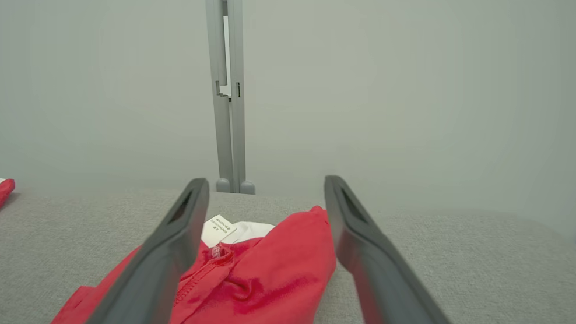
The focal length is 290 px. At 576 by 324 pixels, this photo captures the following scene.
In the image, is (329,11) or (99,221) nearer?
(99,221)

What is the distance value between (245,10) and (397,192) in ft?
1.908

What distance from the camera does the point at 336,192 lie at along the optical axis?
99 mm

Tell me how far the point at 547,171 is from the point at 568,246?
45.9cm

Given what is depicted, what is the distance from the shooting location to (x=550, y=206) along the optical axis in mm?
795

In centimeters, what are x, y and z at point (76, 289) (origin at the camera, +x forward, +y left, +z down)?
(25.3, 20.3, 12.4)

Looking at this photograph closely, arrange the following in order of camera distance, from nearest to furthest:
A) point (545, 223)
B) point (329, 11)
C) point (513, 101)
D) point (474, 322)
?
point (474, 322)
point (329, 11)
point (513, 101)
point (545, 223)

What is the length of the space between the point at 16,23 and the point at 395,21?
2.998 ft

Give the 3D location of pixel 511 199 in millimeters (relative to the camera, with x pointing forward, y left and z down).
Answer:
(789, -571, 95)

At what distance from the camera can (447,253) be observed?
35.1cm

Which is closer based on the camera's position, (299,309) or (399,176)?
(299,309)

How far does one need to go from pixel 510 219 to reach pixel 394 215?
0.178 metres

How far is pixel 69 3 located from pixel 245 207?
0.672 m

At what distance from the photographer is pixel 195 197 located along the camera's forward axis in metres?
0.095

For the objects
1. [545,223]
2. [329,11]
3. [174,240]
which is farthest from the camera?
[545,223]

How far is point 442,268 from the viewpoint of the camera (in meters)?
0.326

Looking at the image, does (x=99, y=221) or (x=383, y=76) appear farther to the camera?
(x=383, y=76)

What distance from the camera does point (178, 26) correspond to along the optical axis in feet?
2.112

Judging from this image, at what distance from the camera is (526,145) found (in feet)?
2.401

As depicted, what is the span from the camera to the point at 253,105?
0.701 meters

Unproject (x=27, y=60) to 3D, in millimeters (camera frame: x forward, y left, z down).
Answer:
(671, 687, -269)

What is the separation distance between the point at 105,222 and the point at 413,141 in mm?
673

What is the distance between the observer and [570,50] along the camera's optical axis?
64.8 centimetres
